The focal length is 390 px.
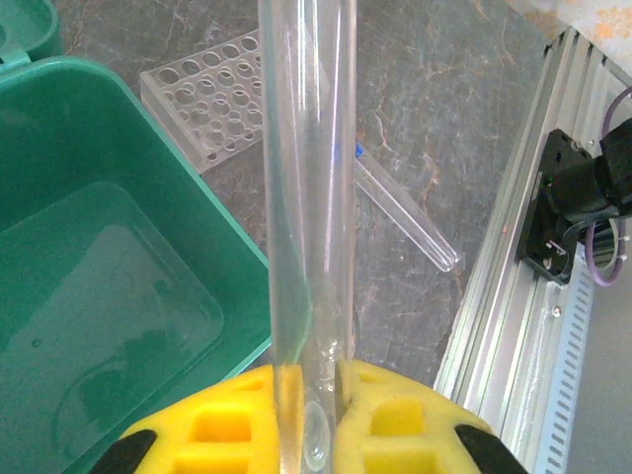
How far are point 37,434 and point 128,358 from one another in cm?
6.1

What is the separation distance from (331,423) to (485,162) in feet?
1.43

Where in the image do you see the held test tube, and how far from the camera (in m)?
[305, 197], 0.057 m

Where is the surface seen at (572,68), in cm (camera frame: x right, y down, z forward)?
(37.6, -24.4, 55.4)

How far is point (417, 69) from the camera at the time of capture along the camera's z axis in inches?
17.06

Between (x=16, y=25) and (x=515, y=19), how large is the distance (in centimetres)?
58.8

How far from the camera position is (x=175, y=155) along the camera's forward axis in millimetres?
175

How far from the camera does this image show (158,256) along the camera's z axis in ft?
0.91

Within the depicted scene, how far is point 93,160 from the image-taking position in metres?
0.25

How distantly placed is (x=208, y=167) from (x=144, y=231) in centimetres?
7.1

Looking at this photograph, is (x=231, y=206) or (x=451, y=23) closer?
(x=231, y=206)

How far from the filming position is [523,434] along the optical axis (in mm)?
357

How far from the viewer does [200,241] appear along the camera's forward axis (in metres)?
0.23

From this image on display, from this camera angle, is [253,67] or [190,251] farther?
[253,67]

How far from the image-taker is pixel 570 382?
398mm

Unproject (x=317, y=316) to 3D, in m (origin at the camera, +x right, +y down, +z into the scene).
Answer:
(0.001, 0.012, 0.060)

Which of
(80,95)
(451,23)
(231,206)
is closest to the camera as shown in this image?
(80,95)

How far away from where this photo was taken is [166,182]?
0.669 feet
